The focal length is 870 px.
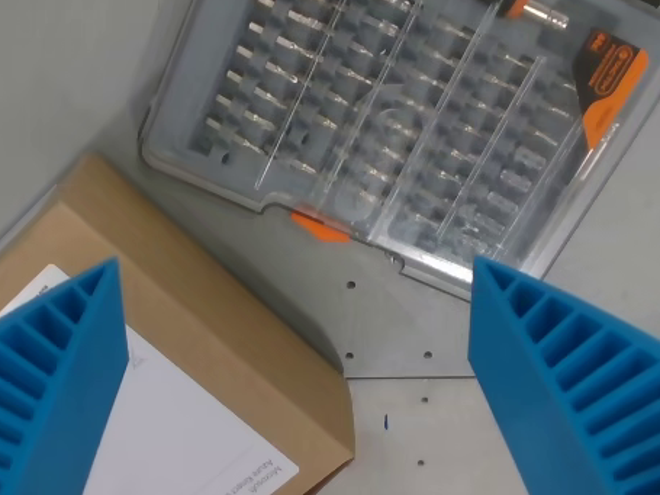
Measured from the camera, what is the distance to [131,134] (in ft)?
1.163

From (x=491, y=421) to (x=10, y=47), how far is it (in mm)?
269

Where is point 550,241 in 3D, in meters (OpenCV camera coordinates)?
(0.089, -0.002, 0.358)

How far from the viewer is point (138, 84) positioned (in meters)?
0.347

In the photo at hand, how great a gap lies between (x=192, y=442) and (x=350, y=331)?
0.093m

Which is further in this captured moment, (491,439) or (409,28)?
(491,439)

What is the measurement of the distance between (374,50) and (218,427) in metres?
0.156

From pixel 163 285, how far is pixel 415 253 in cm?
10.6

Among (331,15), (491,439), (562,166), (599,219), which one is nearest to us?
(331,15)

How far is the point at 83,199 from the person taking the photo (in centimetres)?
31.5

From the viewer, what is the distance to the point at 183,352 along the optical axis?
1.066ft

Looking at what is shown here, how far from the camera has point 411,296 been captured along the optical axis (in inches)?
15.41

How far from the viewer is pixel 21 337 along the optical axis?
4.84 inches

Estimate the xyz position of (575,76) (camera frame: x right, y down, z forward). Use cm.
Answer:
(9.1, -6.3, 33.3)

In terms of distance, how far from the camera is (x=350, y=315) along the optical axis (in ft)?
1.292

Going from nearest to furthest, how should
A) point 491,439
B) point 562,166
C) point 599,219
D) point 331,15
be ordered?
point 331,15
point 562,166
point 599,219
point 491,439

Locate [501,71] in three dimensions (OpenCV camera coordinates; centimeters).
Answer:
(6.4, -6.5, 33.4)

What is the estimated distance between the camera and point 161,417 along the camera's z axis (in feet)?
1.102

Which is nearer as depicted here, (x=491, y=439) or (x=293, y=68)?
(x=293, y=68)

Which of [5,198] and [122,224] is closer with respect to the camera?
[122,224]

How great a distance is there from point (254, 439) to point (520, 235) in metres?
0.134

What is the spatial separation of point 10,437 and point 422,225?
10.22 inches

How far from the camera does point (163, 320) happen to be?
1.046 feet
